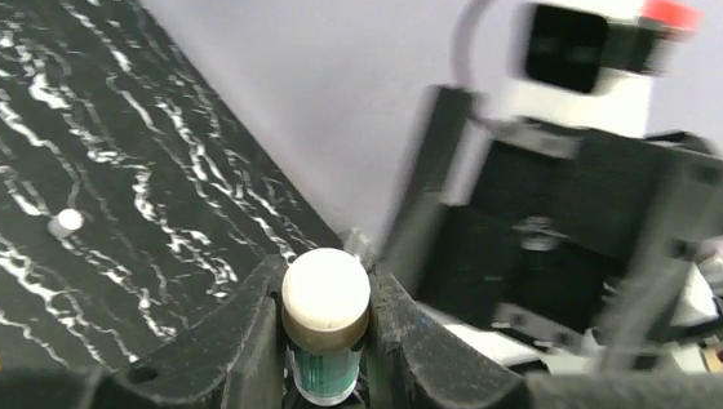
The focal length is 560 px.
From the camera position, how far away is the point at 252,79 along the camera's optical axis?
2.621ft

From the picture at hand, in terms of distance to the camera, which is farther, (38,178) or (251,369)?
(38,178)

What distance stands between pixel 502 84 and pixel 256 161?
34.9 cm

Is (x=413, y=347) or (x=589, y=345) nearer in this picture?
(x=413, y=347)

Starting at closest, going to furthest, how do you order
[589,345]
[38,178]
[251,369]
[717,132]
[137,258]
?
[251,369] < [589,345] < [38,178] < [137,258] < [717,132]

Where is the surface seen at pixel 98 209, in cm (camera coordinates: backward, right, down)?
(-54.0, -26.1, 0.5)

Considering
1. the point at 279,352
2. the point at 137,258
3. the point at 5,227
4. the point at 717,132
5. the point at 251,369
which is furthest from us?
the point at 717,132

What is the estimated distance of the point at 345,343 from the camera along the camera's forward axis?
0.11 m

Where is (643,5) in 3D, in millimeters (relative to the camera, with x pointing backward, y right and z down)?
(-237, 118, -83)

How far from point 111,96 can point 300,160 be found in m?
0.31

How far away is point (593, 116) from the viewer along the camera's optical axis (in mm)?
260

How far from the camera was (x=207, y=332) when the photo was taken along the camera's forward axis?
3.59 inches

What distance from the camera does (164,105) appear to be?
680 mm

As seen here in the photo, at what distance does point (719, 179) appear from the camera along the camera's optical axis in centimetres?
21.3

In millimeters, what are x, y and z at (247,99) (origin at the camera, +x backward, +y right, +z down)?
(-809, -168, -153)

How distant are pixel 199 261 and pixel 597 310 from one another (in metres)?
0.47

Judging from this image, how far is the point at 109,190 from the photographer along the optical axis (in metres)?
0.56

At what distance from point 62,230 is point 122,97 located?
0.656 ft

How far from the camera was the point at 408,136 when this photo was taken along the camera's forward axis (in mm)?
803

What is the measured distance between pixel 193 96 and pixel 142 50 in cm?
8.4

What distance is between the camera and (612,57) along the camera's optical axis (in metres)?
0.24

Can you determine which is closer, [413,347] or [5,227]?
[413,347]

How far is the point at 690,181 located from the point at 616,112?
53 mm
